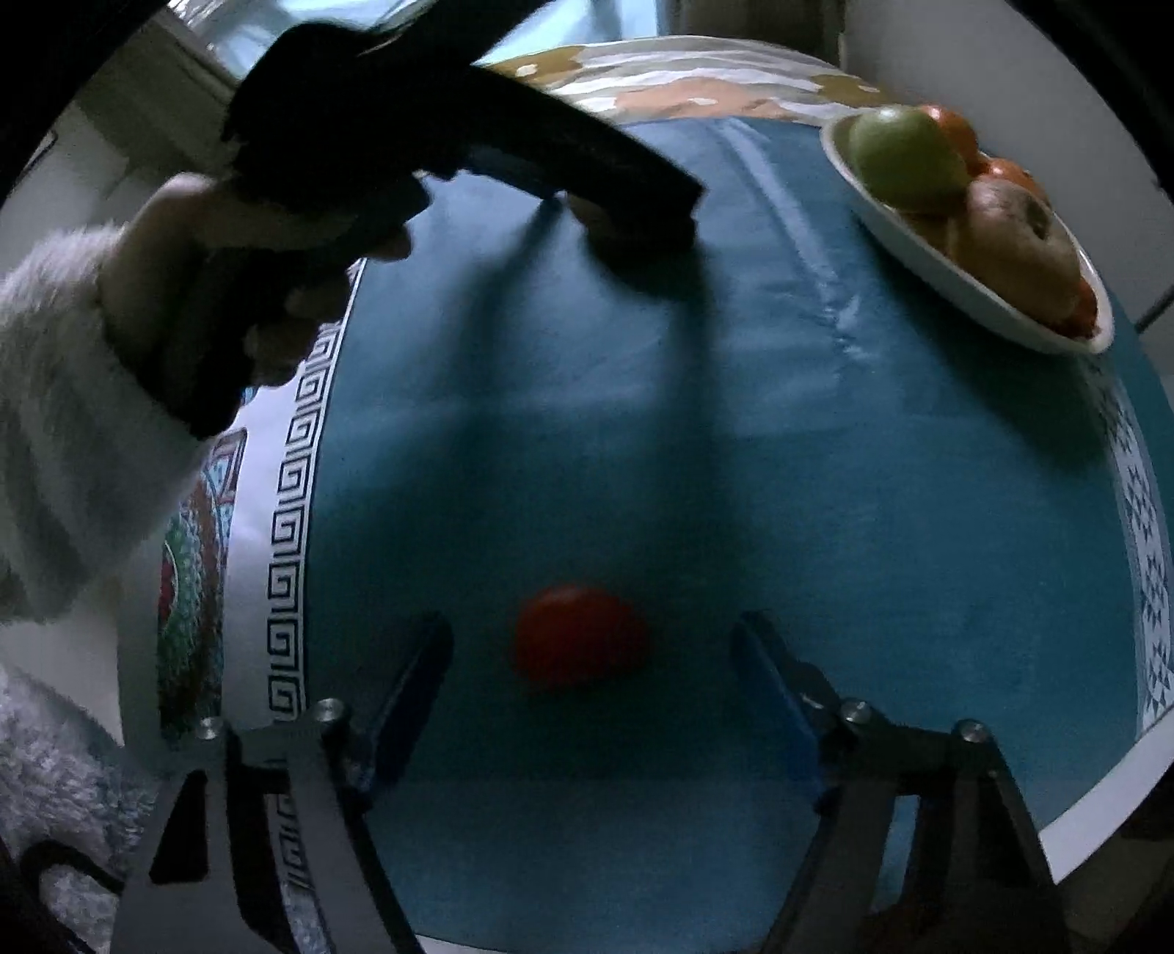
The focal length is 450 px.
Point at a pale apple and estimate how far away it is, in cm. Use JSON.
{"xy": [902, 180], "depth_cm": 11.0}
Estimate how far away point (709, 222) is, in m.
0.175
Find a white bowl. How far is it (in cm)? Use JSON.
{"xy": [910, 249], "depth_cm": 12.7}
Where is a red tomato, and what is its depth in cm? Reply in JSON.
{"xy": [577, 634], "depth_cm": 10.9}
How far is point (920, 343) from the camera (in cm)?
13.8
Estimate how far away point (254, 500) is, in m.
0.171
